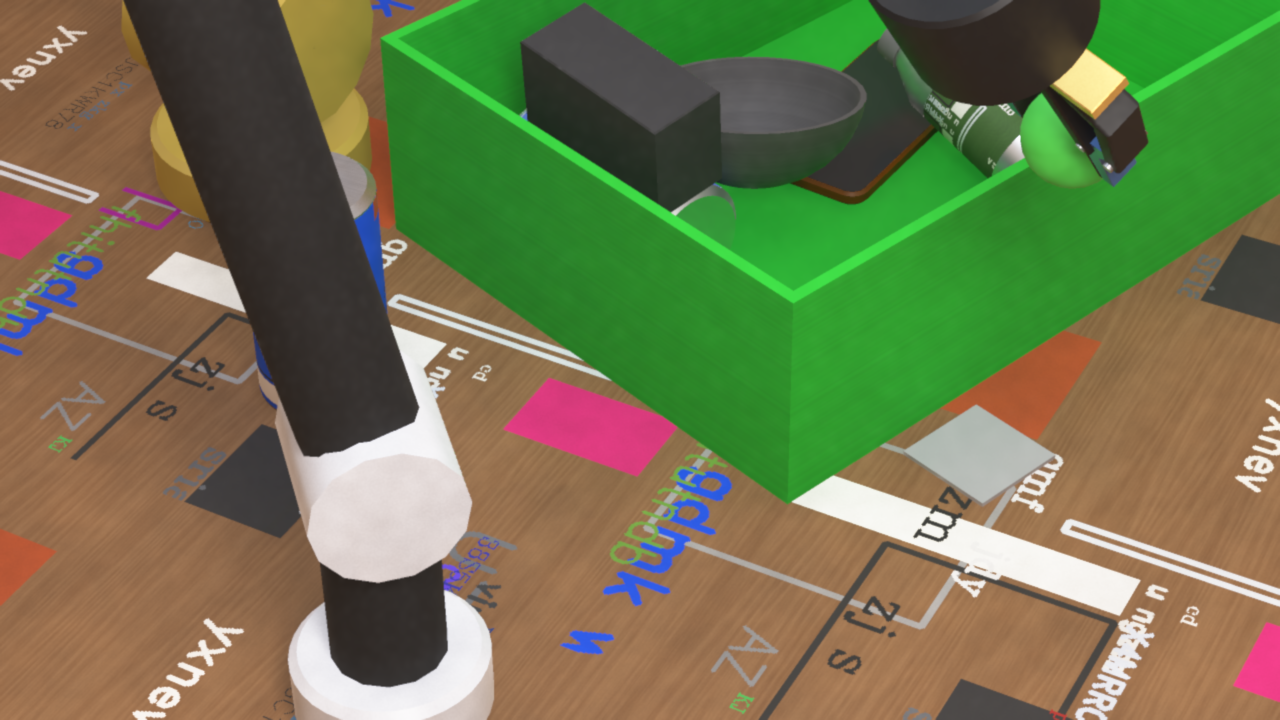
What's the range from the camera to the tile @ [979, 455]? Answer in metres.
1.34

need distance the bowl @ [780, 107] to the tile @ [979, 455]
Answer in metres.
0.26

In this picture, how far from the camera is the box @ [623, 106]? Answer in metres.
1.35

Estimate the true distance between pixel [281, 675] and pixel [973, 350]. Answer in metres.
0.38

Report the depth value at the bowl @ [780, 107]. Answer in metres.
1.50

